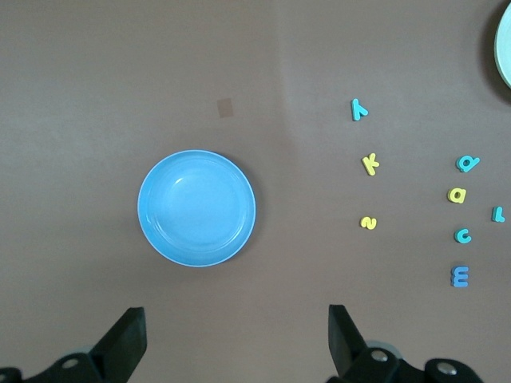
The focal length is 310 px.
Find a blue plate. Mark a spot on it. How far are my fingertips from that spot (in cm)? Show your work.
Where the fingertips would meet: at (238, 311), depth ≈ 16.4 cm
Blue plate: at (197, 208), depth ≈ 53.3 cm
Ahead = object depth - fingertip depth = 53.3 - 16.4 = 36.9 cm
Right of the fingertips ≈ -9.4 cm
Down from the fingertips ≈ -3.9 cm
Straight-line distance = √(ahead² + right² + down²) = √(36.9² + (-9.4)² + (-3.9)²) = 38.3 cm
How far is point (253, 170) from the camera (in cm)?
52.9
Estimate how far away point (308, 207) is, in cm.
53.4
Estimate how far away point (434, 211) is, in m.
0.529
